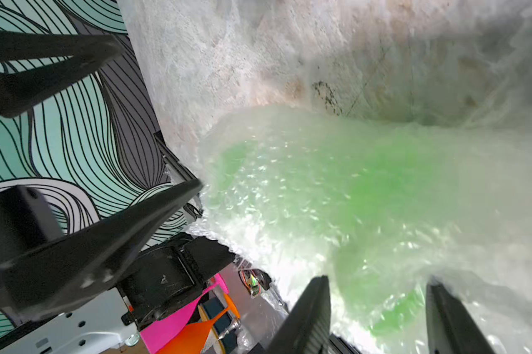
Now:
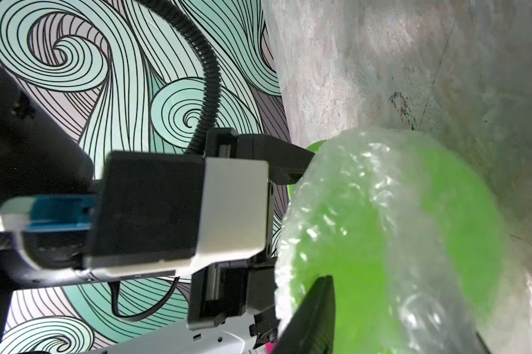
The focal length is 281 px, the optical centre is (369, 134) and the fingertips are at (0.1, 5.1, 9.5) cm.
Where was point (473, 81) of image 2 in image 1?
[404, 95]
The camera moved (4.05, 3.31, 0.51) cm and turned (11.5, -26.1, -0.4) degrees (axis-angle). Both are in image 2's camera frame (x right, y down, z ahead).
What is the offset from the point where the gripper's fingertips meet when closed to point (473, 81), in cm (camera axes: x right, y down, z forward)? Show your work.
In image 1: (404, 95)
Lens distortion: small
Without the rotation = (404, 95) rotated by (-11.5, 26.1, 0.4) degrees = (552, 152)
Parallax in x = 552 - 473 = 79 px
Pixels from centre = 552 - 369 = 183 px
Depth = (focal length * move right - pixels from centre * move ahead) / parallax = (281 * 4.05 - 183 * 0.51) / 79 = (1138.05 - 93.33) / 79 = 1044.72 / 79 = 13.2 cm
Right of the camera: about 4.9 cm
Down from the camera: about -2.3 cm
Offset = (right, down, depth) - fingertips = (4.9, -2.3, 13.2) - (0.1, 5.1, 9.5) = (4.8, -7.4, 3.7) cm
Would closing now pinch that exact spot? no
